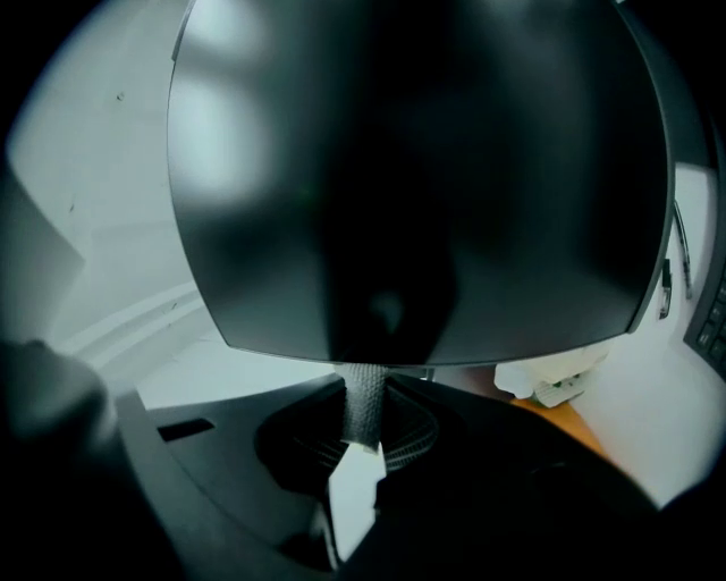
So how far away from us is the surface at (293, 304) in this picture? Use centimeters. About 7.1 cm.
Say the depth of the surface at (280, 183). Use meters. About 0.049 m.
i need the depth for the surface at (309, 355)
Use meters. About 0.084 m.
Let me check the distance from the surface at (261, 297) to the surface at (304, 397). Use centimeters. About 5.1 cm.
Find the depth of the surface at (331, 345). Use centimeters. About 7.8 cm.
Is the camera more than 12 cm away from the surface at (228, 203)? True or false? False.
